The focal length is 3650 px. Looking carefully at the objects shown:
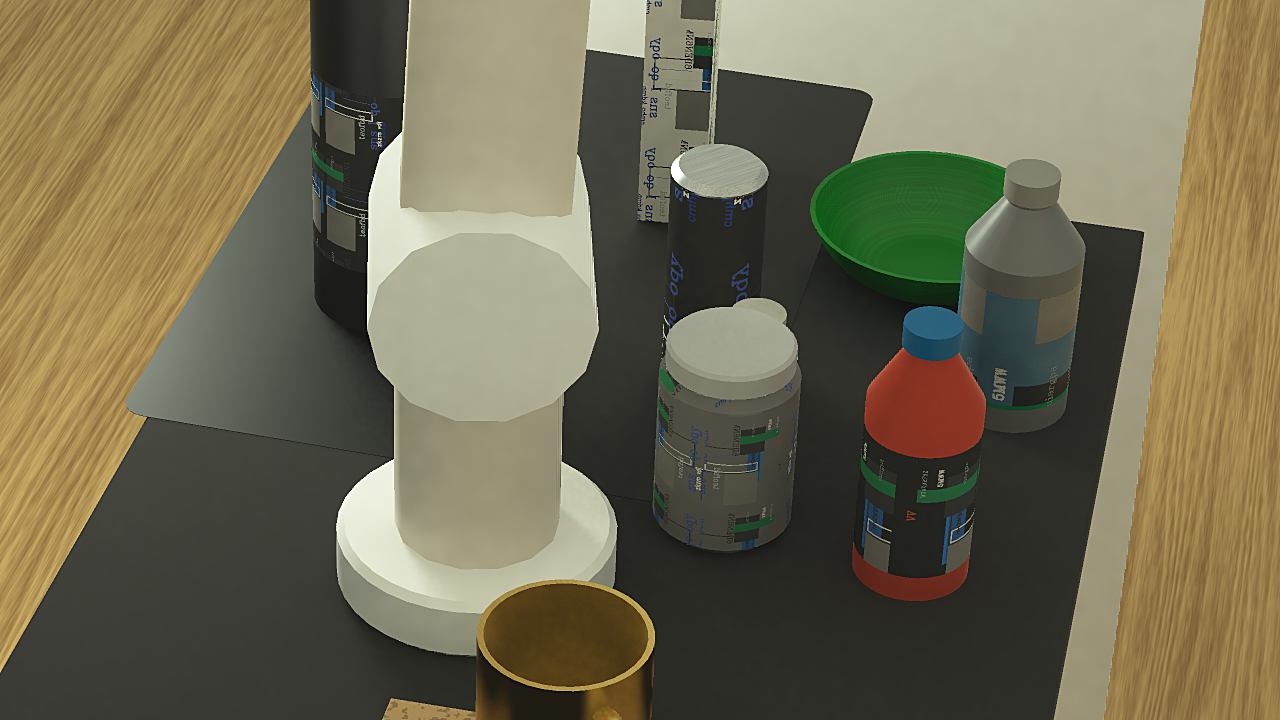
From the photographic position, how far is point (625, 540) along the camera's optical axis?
1.92 metres

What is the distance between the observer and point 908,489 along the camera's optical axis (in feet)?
6.06

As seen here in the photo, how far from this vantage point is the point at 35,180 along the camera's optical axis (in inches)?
144.95

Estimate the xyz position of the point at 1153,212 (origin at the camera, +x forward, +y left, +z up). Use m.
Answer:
(2.572, -0.362, 0.104)

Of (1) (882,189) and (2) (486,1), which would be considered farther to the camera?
(1) (882,189)

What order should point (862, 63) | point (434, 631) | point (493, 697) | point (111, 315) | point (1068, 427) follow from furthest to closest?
point (111, 315) → point (862, 63) → point (1068, 427) → point (434, 631) → point (493, 697)

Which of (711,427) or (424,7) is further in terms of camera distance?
(711,427)

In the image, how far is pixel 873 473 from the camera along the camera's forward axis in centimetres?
185.7

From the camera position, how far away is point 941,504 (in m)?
1.85

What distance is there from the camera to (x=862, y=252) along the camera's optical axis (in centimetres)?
215.2

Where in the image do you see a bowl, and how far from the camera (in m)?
(905, 220), 2.178 m

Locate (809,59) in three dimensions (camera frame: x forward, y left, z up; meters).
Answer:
(2.563, -0.119, 0.211)

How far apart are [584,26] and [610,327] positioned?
0.41m

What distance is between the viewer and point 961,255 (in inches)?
84.87

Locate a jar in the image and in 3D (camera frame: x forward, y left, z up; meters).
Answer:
(726, 430), at (1.862, -0.044, -0.036)

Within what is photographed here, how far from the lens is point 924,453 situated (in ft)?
6.02

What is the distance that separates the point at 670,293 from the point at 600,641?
1.267 ft

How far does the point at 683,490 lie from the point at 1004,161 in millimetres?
751

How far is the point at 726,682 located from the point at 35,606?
1.41 m
